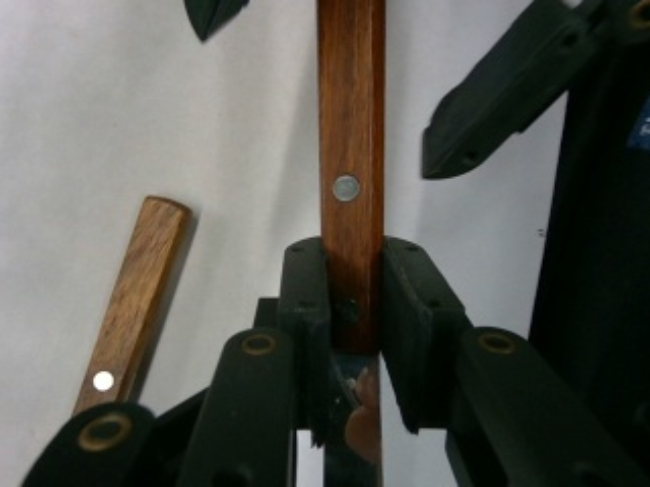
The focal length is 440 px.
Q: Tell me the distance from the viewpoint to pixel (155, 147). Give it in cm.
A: 15.6 cm
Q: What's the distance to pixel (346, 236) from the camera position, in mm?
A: 85 mm
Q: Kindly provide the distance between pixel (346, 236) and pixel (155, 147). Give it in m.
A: 0.102 m
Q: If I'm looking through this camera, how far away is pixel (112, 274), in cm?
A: 15.0 cm
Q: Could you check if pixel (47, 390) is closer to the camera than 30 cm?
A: Yes
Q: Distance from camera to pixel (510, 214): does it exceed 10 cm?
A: Yes
